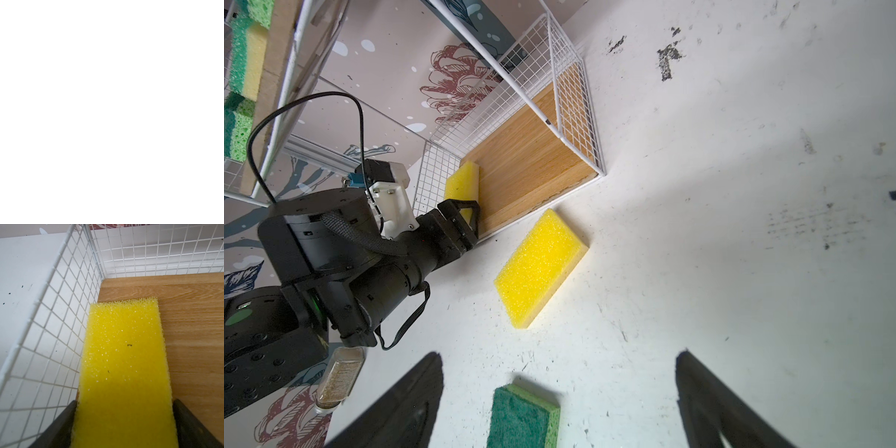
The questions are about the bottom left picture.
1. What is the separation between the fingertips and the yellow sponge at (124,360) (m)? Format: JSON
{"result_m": 0.032}
